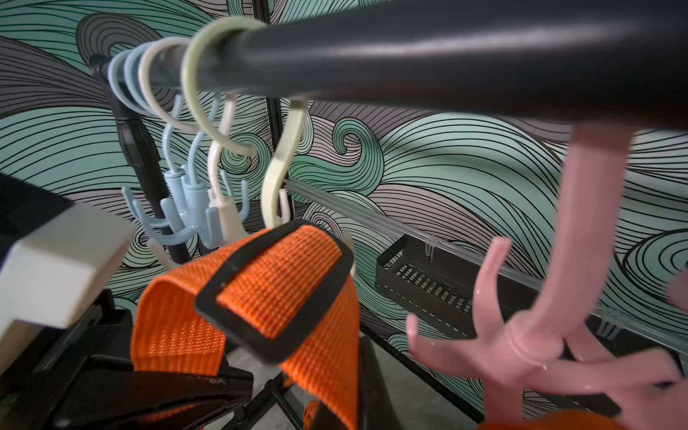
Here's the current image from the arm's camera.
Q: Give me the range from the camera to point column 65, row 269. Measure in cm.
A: 7.7cm
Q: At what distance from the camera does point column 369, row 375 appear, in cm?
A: 7.2cm
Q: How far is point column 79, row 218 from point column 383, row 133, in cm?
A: 51.6cm
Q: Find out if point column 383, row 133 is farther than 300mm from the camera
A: yes
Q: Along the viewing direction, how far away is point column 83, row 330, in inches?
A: 4.9in
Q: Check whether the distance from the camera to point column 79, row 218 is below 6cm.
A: no
